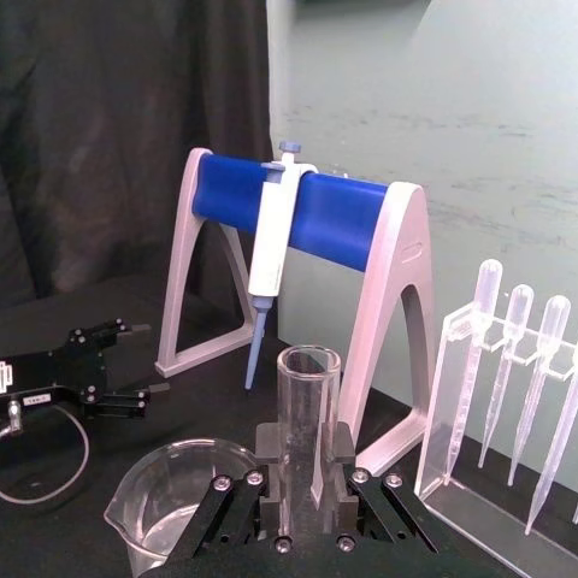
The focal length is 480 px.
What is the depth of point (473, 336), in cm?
34.0
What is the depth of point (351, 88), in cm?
80.7
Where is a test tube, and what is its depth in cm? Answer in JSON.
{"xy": [308, 367], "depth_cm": 14.1}
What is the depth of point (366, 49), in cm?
76.0
